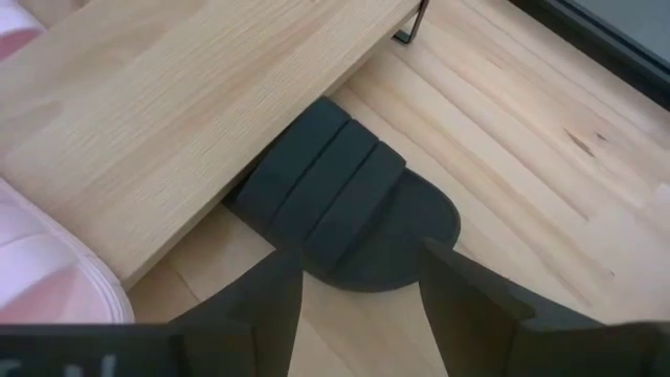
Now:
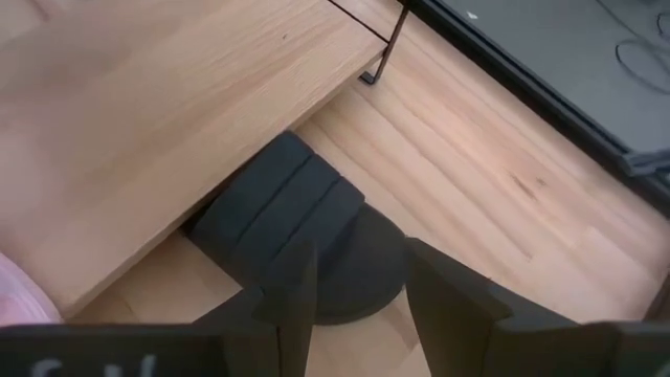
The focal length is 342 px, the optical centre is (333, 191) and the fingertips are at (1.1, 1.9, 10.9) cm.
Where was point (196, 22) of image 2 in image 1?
out of view
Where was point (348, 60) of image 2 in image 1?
[380, 18]
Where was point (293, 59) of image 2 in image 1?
[323, 22]
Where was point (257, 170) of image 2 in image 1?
[292, 139]
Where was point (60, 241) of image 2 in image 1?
[113, 216]
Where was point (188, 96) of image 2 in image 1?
[220, 70]
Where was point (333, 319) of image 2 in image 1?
[374, 287]
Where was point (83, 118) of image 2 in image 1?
[120, 100]
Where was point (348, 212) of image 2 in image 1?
[389, 179]
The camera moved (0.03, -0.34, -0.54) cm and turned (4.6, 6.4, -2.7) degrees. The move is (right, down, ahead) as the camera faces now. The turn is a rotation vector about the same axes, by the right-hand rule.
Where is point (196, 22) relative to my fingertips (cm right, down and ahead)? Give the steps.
In image 1: out of view, so can't triangulate
Estimated depth ≈ 27.1 cm
Right of the camera ≈ -11.0 cm
Down from the camera ≈ -13.5 cm
Offset = (right, down, depth) - fingertips = (-11.0, -13.5, 27.1) - (1.1, 1.9, 10.9) = (-12.1, -15.4, 16.2) cm
If I closed now, would that point be between the fingertips? no
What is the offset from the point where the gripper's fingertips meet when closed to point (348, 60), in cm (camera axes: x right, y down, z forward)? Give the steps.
In image 1: (380, 18)
Lens distortion: small
Corrected for the turn = (380, 18) rotated by (-4.6, -6.4, 2.7) degrees = (348, 54)
Shift in y = 54 - 60 = -6 px, too small to triangulate
Estimated depth ≈ 27.7 cm
Right of the camera = (x - centre x) · depth / focal length = (348 - 333) · 27.7 / 342 = 1.2 cm
Down from the camera = (y - centre y) · depth / focal length = (60 - 191) · 27.7 / 342 = -10.6 cm
Offset = (right, down, depth) - fingertips = (1.2, -10.6, 27.7) - (1.1, 1.9, 10.9) = (0.1, -12.5, 16.8) cm
If I closed now, would that point be between the fingertips? no
